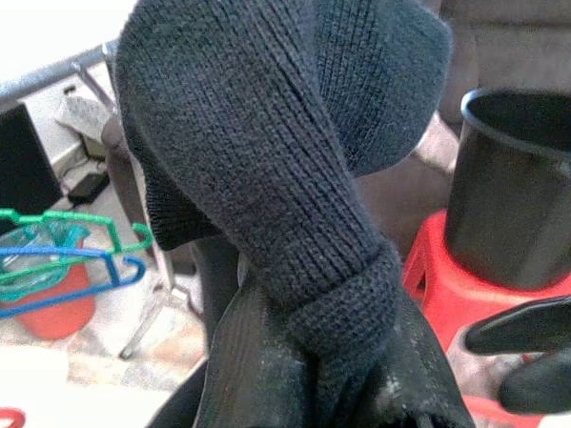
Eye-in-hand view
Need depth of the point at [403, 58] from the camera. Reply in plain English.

Roughly 0.08 m.

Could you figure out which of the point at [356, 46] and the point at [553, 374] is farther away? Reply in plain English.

The point at [553, 374], by depth.

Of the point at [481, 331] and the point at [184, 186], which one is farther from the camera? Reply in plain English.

I think the point at [481, 331].

